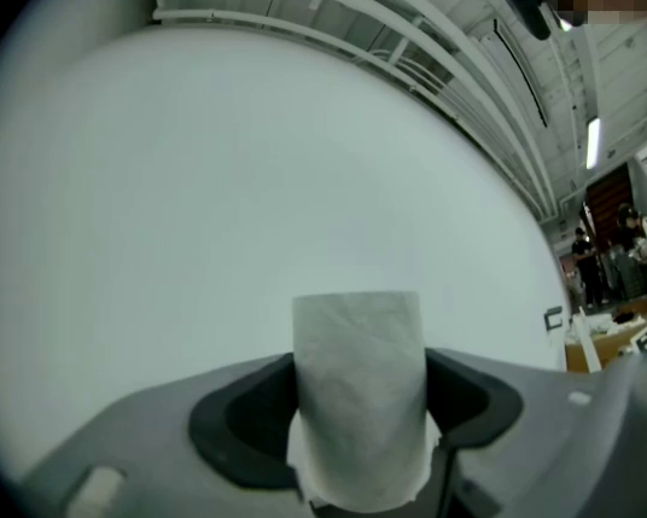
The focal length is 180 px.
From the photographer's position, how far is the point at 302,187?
245 mm

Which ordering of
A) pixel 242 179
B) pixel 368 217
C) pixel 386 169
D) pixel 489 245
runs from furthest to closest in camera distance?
pixel 489 245
pixel 386 169
pixel 368 217
pixel 242 179

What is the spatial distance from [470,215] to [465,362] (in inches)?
22.68

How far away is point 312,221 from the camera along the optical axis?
0.228 metres

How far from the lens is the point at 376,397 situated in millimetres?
76

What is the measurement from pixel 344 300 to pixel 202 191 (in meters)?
0.210

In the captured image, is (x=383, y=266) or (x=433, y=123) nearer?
(x=383, y=266)

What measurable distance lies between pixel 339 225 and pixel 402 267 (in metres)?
0.114

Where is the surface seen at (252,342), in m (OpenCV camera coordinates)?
(-0.066, 0.075, 0.155)

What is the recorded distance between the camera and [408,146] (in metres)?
0.463

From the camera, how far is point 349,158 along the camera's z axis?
316mm

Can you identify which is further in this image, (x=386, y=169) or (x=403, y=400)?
(x=386, y=169)

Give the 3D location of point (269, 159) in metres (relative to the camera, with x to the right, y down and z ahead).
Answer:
(-0.080, -0.142, 0.245)

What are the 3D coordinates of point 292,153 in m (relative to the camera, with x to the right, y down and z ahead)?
(-0.051, -0.164, 0.266)

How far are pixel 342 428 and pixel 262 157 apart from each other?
30.4 centimetres

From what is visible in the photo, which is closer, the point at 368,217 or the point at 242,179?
the point at 242,179

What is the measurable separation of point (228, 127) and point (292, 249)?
235mm

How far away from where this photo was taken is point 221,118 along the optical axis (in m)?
0.248

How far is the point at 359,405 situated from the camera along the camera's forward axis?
77 mm

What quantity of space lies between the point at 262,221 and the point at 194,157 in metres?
0.137

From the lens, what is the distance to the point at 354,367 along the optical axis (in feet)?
0.260

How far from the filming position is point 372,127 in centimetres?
42.4

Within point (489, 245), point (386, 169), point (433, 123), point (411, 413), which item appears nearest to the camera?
point (411, 413)
